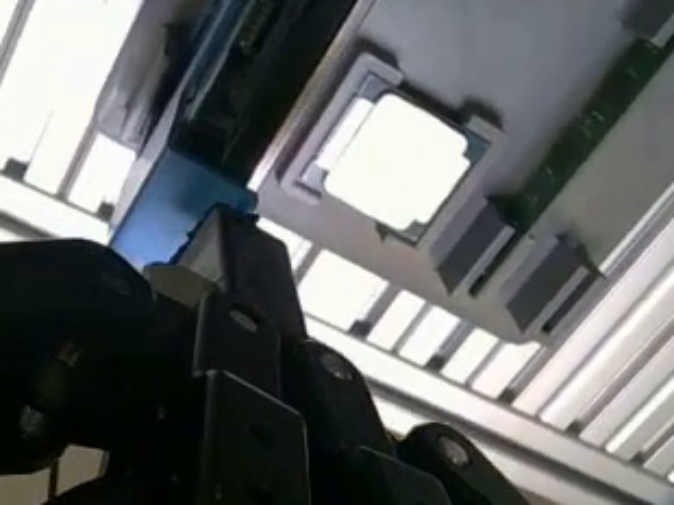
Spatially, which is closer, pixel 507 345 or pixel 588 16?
pixel 588 16

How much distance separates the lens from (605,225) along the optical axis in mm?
360

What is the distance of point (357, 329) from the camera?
0.38 meters

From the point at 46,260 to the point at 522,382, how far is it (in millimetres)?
329

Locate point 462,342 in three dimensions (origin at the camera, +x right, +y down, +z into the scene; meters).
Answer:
(0.054, 0.040, 0.386)

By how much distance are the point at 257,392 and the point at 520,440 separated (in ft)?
1.13

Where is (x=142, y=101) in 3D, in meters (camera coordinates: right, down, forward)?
(-0.069, -0.053, 0.300)

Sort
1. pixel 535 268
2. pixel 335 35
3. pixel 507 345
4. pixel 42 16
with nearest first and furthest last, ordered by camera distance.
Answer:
pixel 335 35 < pixel 42 16 < pixel 535 268 < pixel 507 345

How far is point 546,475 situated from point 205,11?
275mm

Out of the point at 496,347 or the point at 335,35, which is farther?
the point at 496,347

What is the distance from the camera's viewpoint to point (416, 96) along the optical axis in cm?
32.2

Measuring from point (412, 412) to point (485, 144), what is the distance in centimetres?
13.8

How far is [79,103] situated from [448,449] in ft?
0.79

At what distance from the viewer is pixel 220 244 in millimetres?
141

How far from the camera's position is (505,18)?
31.5cm

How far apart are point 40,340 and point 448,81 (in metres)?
0.25

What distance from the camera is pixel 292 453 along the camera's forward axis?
9.0 cm

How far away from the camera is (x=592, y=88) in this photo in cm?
33.1

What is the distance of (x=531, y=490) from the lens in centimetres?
43.3

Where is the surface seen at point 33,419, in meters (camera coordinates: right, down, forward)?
(-0.035, 0.019, 0.096)

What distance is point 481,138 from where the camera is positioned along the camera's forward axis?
1.066ft

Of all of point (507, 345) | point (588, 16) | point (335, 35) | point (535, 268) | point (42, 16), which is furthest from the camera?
point (507, 345)

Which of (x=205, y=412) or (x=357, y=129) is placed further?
(x=357, y=129)
